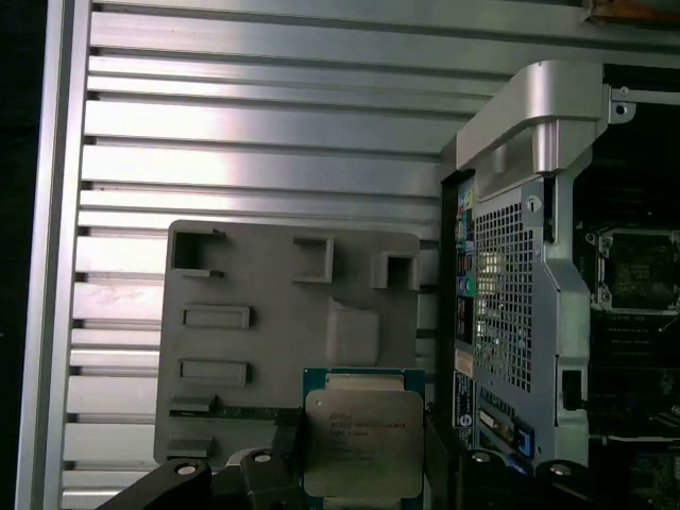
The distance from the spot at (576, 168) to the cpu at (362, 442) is 185 mm.
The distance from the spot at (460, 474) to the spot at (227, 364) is 271 mm.
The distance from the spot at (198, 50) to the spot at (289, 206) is 163 mm.
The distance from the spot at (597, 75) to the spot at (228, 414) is 338 mm.
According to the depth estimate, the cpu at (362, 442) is 150 mm from the camera.
